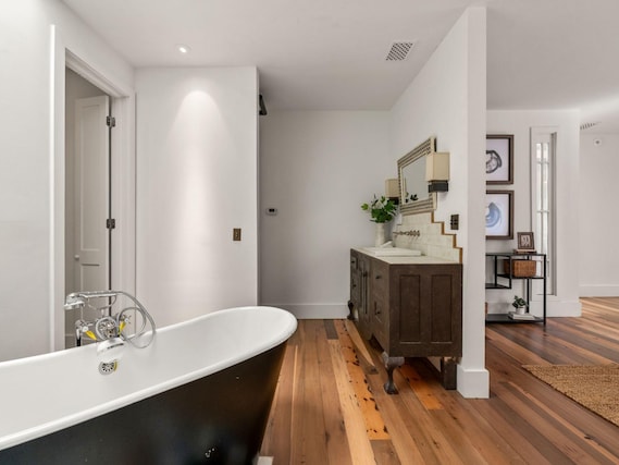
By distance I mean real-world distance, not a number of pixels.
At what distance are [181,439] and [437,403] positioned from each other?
5.25 ft

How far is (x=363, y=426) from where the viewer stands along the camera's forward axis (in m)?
1.85

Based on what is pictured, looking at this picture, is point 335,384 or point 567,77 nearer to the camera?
point 335,384

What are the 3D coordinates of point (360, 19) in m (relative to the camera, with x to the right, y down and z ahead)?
(0.35, -1.46, 2.29)

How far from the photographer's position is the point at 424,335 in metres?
2.25

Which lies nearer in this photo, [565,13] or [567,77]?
[565,13]

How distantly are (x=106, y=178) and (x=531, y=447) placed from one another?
349 centimetres

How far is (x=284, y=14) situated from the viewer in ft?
7.32

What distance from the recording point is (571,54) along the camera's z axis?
2.84 m

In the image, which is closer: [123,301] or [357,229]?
[123,301]

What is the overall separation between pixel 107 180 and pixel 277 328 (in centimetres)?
212

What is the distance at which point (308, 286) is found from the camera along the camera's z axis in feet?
13.6

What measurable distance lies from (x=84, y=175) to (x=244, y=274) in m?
1.66

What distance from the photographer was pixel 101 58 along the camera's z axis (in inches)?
99.4

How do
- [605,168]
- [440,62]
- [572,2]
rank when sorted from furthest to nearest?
[605,168] → [440,62] → [572,2]

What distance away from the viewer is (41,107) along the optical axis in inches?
78.2

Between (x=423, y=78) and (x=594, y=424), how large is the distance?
2736mm

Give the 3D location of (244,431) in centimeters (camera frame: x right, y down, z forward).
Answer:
(-28, 85, 143)

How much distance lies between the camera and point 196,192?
9.86 ft

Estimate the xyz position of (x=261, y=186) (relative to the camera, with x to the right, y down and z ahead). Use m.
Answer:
(-0.60, -0.57, 4.14)

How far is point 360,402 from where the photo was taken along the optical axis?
211 cm

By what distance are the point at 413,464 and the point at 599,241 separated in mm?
5443

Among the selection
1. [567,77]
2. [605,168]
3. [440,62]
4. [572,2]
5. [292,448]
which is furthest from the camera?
[605,168]
